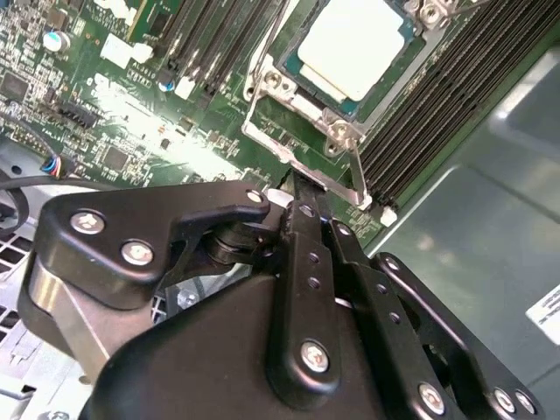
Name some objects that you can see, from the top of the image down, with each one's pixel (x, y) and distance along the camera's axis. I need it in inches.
- black memory slot: [178, 21]; 6.5 in
- black memory slot: [496, 39]; 7.1 in
- black memory slot: [186, 46]; 6.7 in
- black memory slot: [205, 59]; 6.8 in
- black memory slot: [225, 65]; 7.0 in
- green motherboard: [129, 93]; 7.1 in

